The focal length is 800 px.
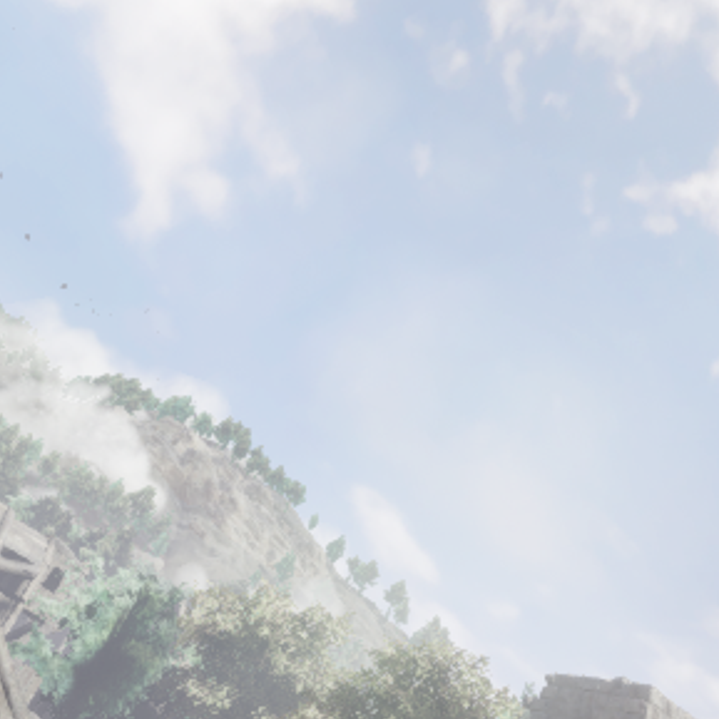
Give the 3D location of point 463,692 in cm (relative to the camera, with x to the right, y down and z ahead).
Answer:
(237, 718, 1991)

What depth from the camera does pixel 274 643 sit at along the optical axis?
30.3 m

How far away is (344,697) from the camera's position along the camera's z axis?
70.9ft

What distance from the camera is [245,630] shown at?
3033 centimetres

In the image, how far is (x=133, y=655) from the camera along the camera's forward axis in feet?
101

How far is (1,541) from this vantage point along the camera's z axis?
37.4 metres

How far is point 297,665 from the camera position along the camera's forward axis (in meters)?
30.4

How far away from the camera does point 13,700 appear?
774 inches

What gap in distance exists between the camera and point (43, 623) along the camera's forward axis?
1620 inches

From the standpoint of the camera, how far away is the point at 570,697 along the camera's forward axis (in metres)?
27.3
